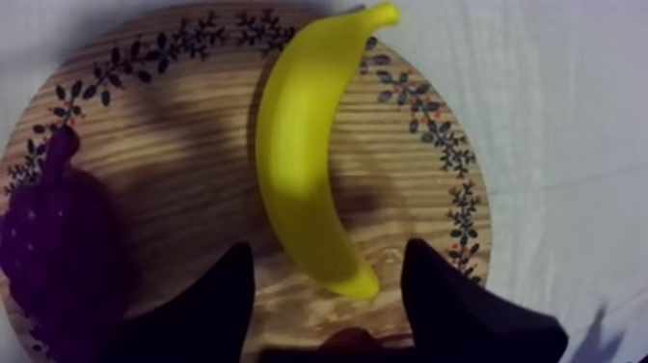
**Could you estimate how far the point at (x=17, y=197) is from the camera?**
Approximately 137 millimeters

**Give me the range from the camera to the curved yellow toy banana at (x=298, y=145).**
Approximately 171 millimeters

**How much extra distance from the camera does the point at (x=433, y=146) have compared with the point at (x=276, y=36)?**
Approximately 31 millimeters

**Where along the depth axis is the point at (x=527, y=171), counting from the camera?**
Approximately 251 millimeters

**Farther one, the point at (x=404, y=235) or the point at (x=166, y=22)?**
The point at (x=404, y=235)

